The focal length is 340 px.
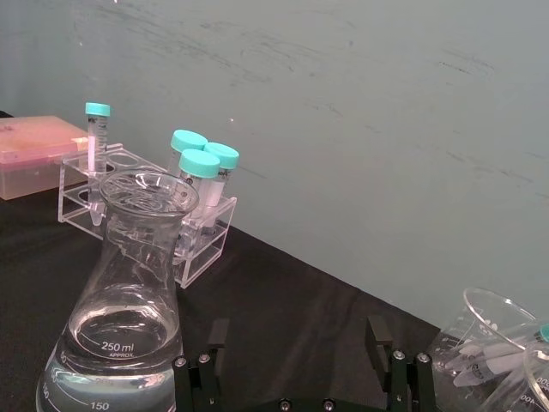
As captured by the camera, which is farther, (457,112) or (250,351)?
(457,112)

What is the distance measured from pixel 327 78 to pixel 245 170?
0.818 ft

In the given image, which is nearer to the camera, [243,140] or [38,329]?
[38,329]

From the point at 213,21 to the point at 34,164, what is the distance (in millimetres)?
448

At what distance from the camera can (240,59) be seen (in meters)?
0.65

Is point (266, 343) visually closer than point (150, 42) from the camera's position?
Yes

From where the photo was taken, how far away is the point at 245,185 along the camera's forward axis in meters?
0.74

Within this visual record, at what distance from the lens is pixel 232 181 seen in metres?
0.75

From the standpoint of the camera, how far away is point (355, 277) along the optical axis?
723 millimetres

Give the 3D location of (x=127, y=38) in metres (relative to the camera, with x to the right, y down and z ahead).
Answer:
(-0.314, -0.362, 0.720)

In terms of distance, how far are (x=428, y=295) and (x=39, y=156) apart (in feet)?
2.27

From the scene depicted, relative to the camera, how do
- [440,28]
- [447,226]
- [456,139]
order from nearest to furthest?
[440,28] → [456,139] → [447,226]

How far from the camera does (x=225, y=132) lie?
71.4 centimetres

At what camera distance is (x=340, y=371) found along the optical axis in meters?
0.32

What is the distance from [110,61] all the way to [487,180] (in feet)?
2.65

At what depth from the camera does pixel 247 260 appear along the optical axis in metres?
0.40

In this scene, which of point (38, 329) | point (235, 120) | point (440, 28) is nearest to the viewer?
point (38, 329)

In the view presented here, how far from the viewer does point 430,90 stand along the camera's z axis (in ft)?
1.84

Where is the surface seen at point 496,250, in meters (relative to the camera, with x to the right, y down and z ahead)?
(0.406, 0.080, 0.610)

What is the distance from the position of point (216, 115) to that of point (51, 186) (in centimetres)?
38.9

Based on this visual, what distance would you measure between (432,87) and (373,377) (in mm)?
465

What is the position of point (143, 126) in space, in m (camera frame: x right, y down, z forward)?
(-0.301, -0.185, 0.781)

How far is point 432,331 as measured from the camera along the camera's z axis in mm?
398
